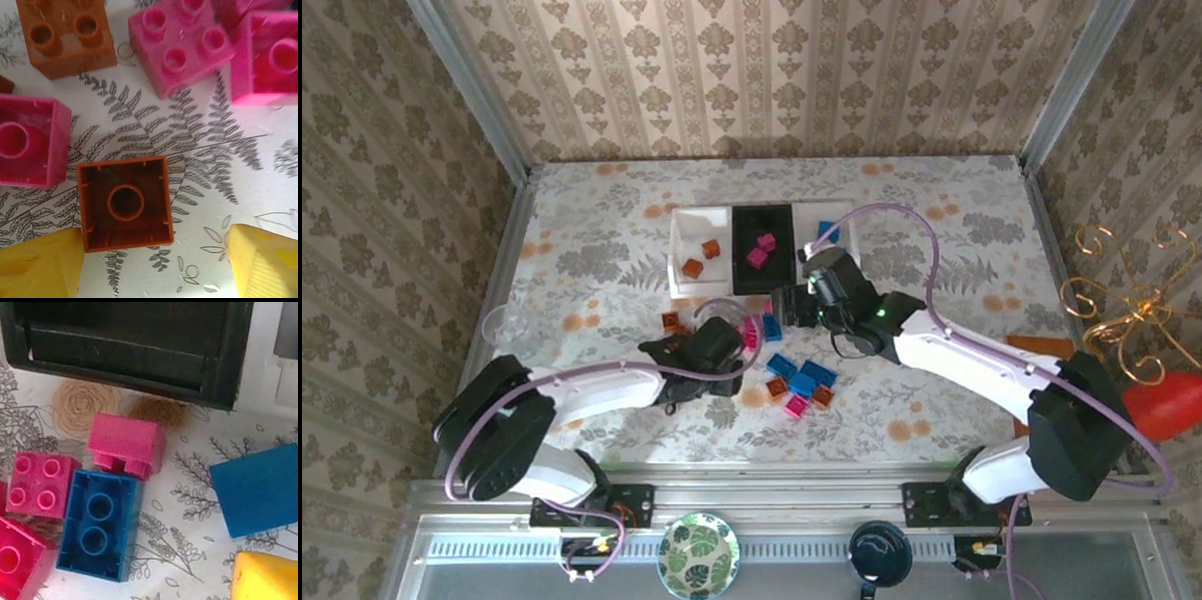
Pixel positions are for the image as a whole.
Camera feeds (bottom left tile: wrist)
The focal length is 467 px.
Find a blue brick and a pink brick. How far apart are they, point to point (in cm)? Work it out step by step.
Blue brick: pixel (100, 524), depth ~ 22.5 cm
Pink brick: pixel (10, 559), depth ~ 22.9 cm
Gap in the image plane ~ 4.8 cm
Depth gap = 22.9 - 22.5 = 0.4 cm
Total distance = sqrt(gap in the image plane**2 + depth gap**2) = sqrt(4.8**2 + 0.4**2) = 4.8 cm
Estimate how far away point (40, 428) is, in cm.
26.9
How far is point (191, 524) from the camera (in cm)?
22.8
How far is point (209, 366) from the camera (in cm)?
20.4
